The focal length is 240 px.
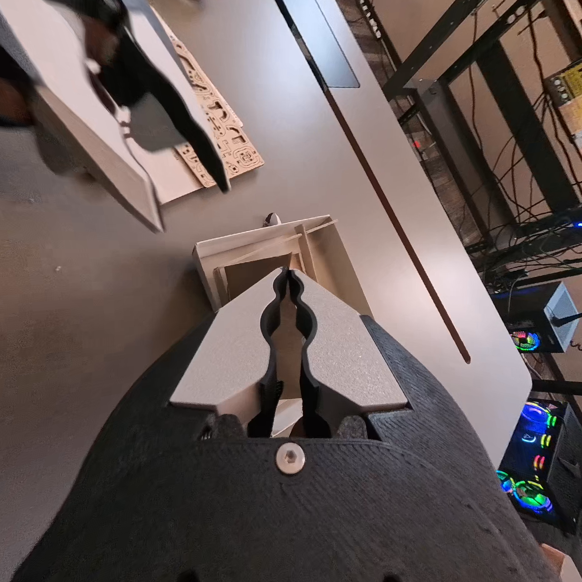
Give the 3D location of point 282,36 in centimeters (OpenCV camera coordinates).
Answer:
(-1.5, -41.5, 39.8)

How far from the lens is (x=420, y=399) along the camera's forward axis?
0.07 meters

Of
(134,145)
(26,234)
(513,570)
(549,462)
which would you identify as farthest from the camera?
(549,462)

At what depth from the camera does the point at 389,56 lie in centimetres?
217.4

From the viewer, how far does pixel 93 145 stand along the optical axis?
4.24 inches

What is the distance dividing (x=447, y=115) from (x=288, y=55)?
177.4cm

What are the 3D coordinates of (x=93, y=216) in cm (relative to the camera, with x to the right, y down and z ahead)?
(-17.7, -6.7, 22.0)

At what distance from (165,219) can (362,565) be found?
276mm

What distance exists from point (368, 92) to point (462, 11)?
121.0cm

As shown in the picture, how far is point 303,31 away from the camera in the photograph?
429mm

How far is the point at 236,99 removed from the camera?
0.33 meters

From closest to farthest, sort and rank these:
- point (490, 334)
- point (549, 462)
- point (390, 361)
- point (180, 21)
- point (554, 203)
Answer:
1. point (390, 361)
2. point (180, 21)
3. point (490, 334)
4. point (549, 462)
5. point (554, 203)

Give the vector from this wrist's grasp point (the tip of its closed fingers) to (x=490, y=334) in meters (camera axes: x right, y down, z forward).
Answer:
(0.390, 0.100, 0.324)

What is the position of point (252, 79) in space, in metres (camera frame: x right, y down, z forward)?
(-0.055, -0.301, 0.347)

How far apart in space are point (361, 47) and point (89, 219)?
2.75 metres

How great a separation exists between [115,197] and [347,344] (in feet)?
0.43

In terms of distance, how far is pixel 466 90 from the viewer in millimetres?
1812

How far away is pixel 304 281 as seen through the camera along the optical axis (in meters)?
0.12

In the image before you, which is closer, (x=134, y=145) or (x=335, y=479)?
(x=335, y=479)

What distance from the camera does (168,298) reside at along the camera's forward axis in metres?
0.23

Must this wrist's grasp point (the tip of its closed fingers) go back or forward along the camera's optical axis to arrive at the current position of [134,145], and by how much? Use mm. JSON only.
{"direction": "forward", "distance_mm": 86}

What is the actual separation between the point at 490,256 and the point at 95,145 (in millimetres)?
1740

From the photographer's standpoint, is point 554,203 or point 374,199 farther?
point 554,203

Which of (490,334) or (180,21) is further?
(490,334)

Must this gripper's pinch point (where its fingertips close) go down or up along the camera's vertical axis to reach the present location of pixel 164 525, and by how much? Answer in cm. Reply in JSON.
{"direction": "down", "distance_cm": 5.5}

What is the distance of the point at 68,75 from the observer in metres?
0.10

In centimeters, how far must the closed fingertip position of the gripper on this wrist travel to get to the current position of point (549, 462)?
150.4
